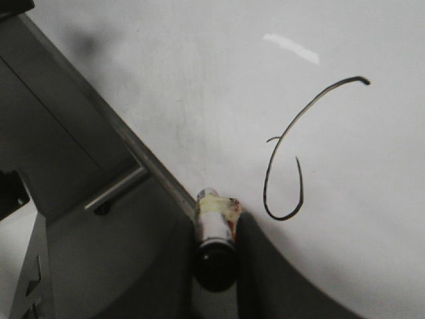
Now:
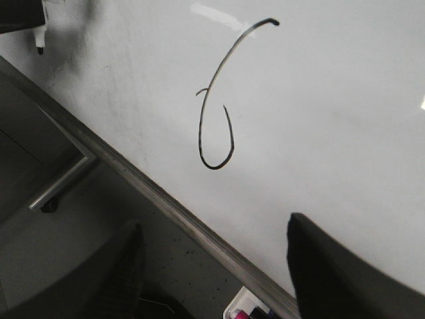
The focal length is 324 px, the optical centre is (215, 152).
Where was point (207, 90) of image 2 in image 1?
[279, 138]
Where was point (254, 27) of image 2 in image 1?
[340, 83]
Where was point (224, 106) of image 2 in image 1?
[296, 158]
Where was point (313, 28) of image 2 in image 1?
[410, 93]
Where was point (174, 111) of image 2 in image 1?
[241, 154]
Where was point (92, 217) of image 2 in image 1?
[139, 226]
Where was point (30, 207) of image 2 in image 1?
[85, 208]
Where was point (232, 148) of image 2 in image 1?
[301, 202]
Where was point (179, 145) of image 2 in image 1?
[243, 188]
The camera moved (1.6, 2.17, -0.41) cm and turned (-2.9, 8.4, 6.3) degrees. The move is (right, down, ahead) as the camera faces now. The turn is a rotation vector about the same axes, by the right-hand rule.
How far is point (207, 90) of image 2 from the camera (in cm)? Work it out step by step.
In image 1: (279, 138)
Lens distortion: small
Corrected for the turn = (279, 138) rotated by (2.9, -8.4, -6.3) degrees = (228, 118)
Disparity in y = 118 − 90 = 28 px
Pixels from centre = 118 − 152 = -34 px
Depth = (focal length × move down − pixels from centre × move ahead) ÷ disparity = (324 × 2.17 − (-34) × (-0.41)) ÷ 28 = (703.08 − 13.94) ÷ 28 = 689.14 ÷ 28 = 24.6 cm
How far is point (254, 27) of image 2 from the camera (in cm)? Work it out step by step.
In image 1: (340, 83)
Lens distortion: small
Corrected for the turn = (340, 83) rotated by (2.9, -8.4, -6.3) degrees = (280, 59)
Disparity in y = 59 − 27 = 32 px
Pixels from centre = 59 − 152 = -93 px
Depth = (focal length × move down − pixels from centre × move ahead) ÷ disparity = (324 × 2.17 − (-93) × (-0.41)) ÷ 32 = (703.08 − 38.13) ÷ 32 = 664.95 ÷ 32 = 20.8 cm
